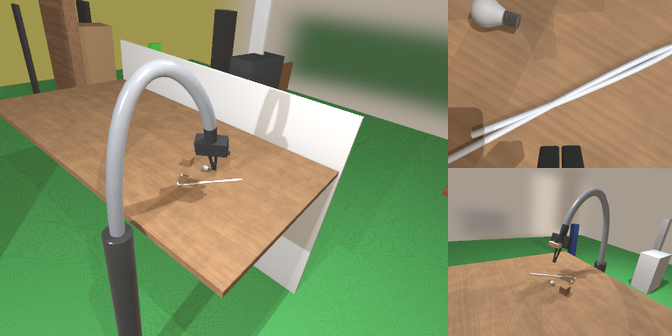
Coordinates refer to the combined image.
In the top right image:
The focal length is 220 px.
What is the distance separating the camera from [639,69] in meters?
0.184

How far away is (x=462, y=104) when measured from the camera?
0.172 m

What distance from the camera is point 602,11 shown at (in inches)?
7.53

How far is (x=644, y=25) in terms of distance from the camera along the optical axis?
193 millimetres

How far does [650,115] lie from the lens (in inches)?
7.29

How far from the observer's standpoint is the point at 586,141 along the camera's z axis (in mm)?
178

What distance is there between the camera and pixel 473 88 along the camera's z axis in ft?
0.572

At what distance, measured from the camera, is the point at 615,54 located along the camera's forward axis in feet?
0.617

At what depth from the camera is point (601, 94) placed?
18.3cm

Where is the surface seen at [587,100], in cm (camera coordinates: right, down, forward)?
(2.3, 1.4, 18.2)
